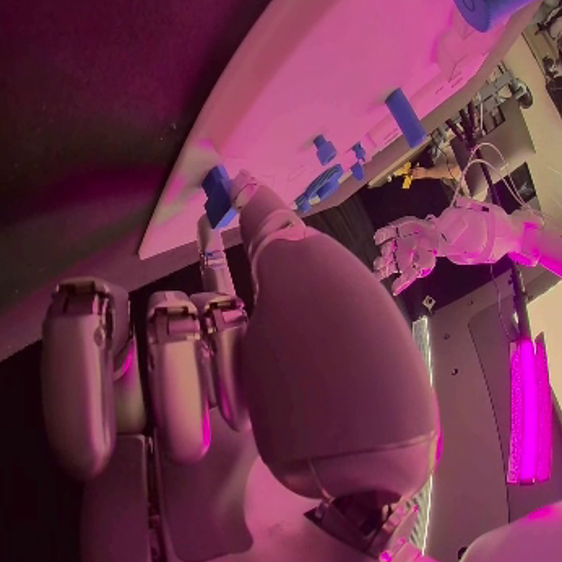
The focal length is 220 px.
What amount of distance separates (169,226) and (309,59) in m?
0.129

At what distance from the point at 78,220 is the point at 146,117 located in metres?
0.057

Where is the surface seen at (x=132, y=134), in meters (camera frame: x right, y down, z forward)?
(-0.059, -0.047, 0.067)

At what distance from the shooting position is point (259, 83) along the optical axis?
6.7cm

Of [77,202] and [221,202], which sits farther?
[221,202]

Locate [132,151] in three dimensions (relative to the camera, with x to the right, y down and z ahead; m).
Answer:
(-0.064, -0.045, 0.074)

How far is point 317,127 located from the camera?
0.119m

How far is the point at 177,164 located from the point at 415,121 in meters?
0.161

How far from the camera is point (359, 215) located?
84.27 inches

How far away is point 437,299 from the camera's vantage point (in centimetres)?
237.7

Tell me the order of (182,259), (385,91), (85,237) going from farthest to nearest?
1. (182,259)
2. (385,91)
3. (85,237)

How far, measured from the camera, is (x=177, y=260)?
236 millimetres

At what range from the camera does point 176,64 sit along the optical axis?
55 mm

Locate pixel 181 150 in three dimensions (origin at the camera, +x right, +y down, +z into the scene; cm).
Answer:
(-4.9, -5.2, 9.4)

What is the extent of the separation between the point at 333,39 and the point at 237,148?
0.181ft

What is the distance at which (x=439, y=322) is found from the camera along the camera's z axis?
2.309 meters

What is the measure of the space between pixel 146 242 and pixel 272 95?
0.410 ft

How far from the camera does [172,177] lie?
10.3 cm

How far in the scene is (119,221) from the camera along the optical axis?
10.6cm

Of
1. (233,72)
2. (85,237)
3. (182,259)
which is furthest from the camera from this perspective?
(182,259)

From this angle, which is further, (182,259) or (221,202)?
(182,259)

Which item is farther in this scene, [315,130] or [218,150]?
[315,130]

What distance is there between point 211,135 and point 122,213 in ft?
0.219
